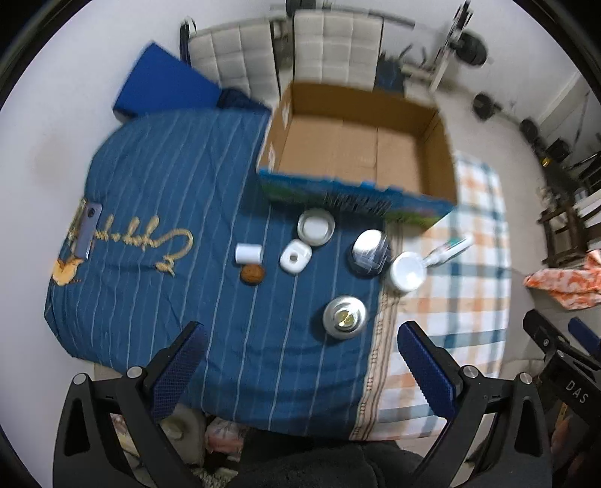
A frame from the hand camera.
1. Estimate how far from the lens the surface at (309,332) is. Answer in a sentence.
The surface at (309,332) lies at roughly 0.386m from the camera.
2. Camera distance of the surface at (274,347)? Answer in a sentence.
The distance between the camera and the surface at (274,347) comes out to 0.378m.
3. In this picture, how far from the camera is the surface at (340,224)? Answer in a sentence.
The camera is separated from the surface at (340,224) by 0.434m.
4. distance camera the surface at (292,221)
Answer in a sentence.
The camera sees the surface at (292,221) at a depth of 0.436m.
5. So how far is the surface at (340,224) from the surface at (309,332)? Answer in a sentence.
The actual distance between the surface at (340,224) and the surface at (309,332) is close to 0.209m.
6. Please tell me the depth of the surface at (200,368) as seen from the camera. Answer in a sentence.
The picture puts the surface at (200,368) at a depth of 0.362m.
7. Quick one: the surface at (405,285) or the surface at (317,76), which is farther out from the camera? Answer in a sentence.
Looking at the surface at (317,76) and the surface at (405,285), the one further back is the surface at (317,76).
